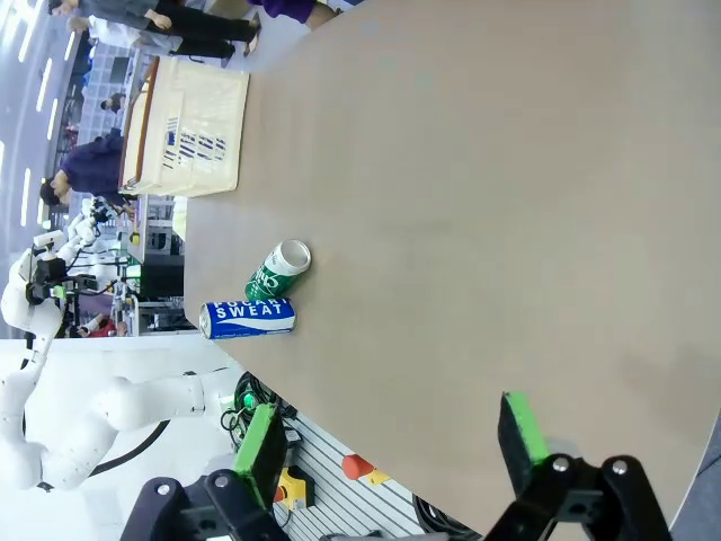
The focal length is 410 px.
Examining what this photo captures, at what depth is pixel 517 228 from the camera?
28.7cm

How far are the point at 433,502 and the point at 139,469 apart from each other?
4.173 feet

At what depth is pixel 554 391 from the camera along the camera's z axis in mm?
259

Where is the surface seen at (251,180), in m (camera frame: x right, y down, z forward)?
(-0.178, -0.182, 0.698)

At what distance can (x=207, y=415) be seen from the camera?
0.855 metres

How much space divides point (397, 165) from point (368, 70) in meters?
0.135

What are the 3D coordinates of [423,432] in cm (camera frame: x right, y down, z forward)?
(6.7, 14.0, 36.7)

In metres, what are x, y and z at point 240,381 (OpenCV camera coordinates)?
(-0.241, 0.210, 0.848)

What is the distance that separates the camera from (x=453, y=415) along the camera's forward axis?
0.338 metres

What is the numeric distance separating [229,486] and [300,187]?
0.501 metres

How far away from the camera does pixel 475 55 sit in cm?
30.8

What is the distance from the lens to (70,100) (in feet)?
10.951

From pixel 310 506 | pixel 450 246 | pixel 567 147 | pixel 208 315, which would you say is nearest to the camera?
pixel 567 147

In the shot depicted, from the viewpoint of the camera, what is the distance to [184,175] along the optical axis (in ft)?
2.238

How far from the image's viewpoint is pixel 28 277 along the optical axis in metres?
0.710

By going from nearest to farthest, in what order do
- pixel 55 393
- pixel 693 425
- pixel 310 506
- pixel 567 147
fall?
pixel 693 425, pixel 567 147, pixel 310 506, pixel 55 393

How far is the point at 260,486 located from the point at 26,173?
4.760 meters

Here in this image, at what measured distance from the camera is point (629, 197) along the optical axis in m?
0.213

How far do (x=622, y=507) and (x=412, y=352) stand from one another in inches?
12.36

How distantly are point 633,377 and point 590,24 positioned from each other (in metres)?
0.244

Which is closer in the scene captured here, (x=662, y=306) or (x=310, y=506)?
(x=662, y=306)

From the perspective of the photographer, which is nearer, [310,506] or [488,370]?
[488,370]

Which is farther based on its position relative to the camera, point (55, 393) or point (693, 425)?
point (55, 393)
